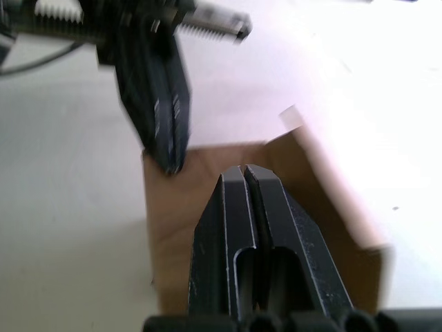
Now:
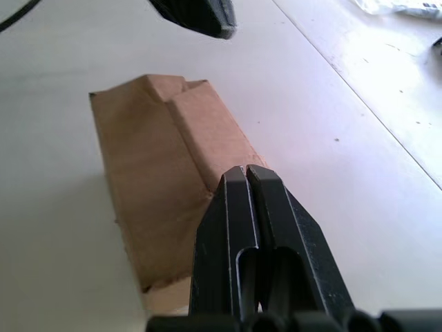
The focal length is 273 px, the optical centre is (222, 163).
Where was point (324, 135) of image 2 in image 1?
[383, 201]
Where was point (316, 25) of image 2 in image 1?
[375, 73]
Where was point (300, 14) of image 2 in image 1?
[359, 61]
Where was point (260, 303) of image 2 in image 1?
on the gripper
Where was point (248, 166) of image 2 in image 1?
on the gripper
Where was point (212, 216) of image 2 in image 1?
on the gripper
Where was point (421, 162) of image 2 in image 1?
out of view
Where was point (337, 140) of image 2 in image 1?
[398, 208]
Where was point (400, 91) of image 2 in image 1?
out of view
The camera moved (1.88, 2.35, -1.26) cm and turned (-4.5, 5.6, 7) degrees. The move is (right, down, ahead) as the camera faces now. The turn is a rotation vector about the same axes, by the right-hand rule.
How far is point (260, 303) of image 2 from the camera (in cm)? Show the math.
Same point in image 1: it moves with the camera, so can't triangulate
Depth ≈ 6.6 cm
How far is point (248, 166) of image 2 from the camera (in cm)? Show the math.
Same point in image 1: it moves with the camera, so can't triangulate
Depth ≈ 10.7 cm
